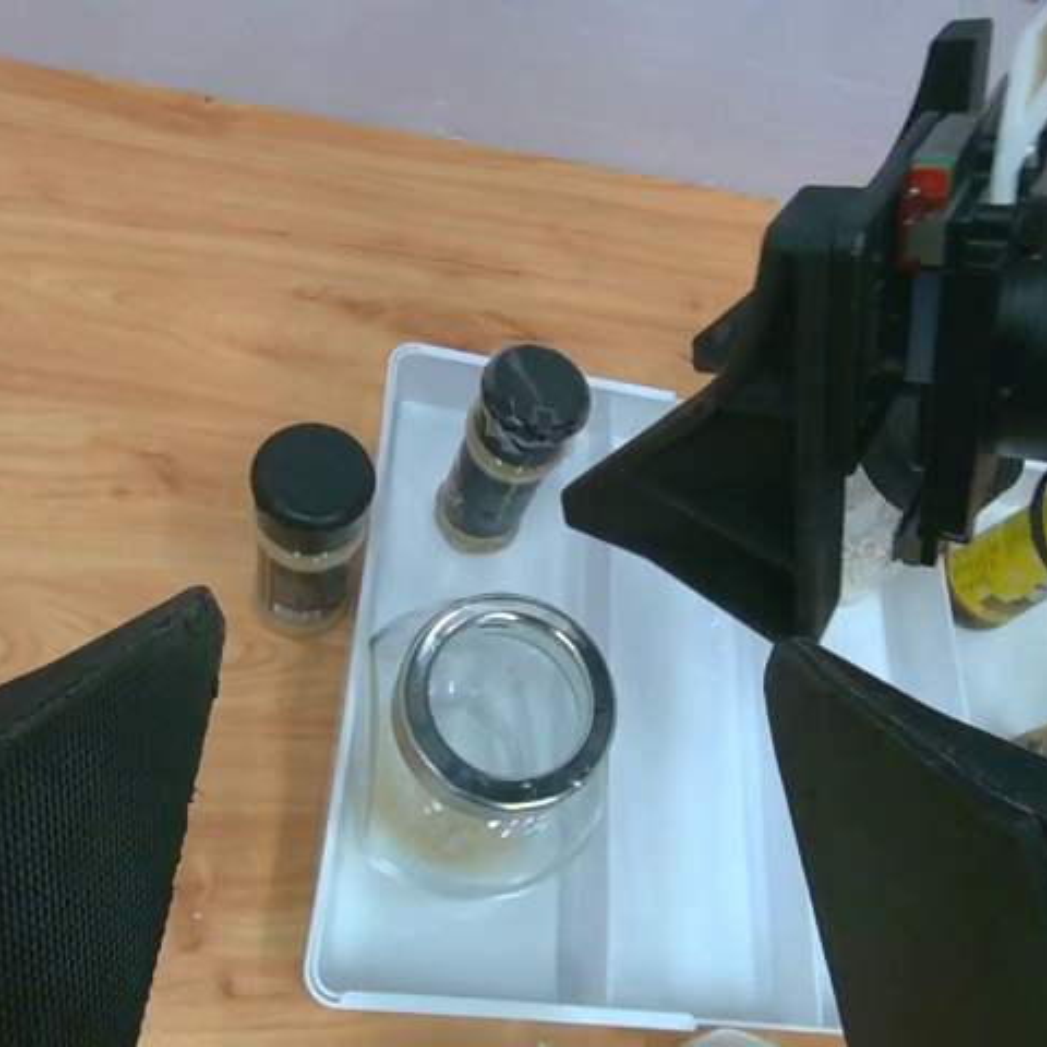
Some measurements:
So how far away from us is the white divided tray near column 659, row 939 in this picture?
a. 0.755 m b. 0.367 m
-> b
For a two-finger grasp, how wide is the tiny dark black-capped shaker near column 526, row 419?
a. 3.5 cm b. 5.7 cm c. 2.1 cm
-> a
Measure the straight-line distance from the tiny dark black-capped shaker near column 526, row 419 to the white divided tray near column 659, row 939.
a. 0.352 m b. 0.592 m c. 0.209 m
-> c
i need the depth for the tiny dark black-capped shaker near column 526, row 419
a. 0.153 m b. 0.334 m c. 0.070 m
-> b
